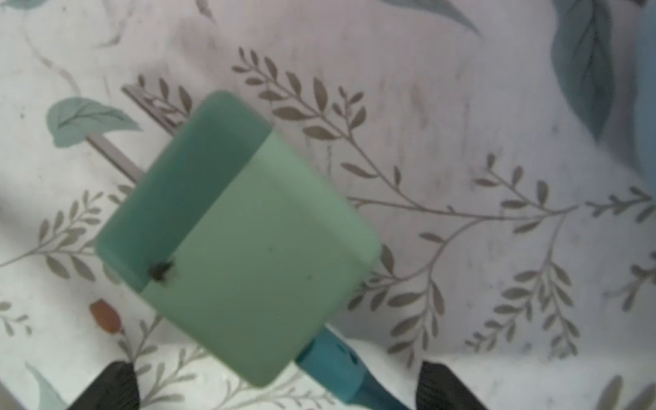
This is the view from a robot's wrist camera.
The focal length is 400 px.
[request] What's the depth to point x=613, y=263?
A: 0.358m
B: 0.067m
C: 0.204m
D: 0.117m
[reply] D
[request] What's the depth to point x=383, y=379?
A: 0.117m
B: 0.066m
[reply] A
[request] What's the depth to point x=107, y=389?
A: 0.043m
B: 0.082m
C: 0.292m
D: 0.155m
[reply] B
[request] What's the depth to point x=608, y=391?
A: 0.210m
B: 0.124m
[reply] B
